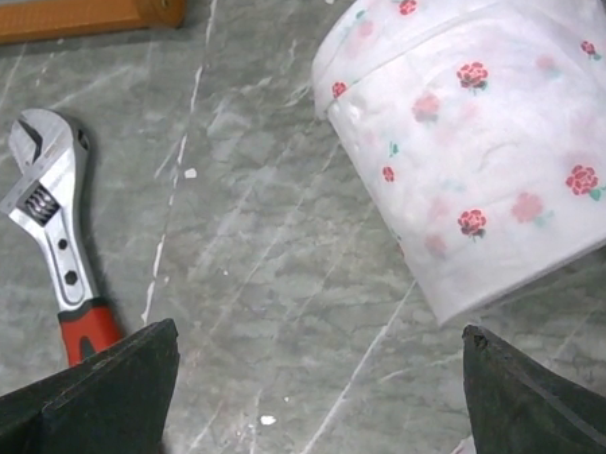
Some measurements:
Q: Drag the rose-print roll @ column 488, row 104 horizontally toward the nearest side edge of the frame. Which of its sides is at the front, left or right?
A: Right.
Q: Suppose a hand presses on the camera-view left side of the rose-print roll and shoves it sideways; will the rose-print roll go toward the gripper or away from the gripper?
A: Away from the gripper.
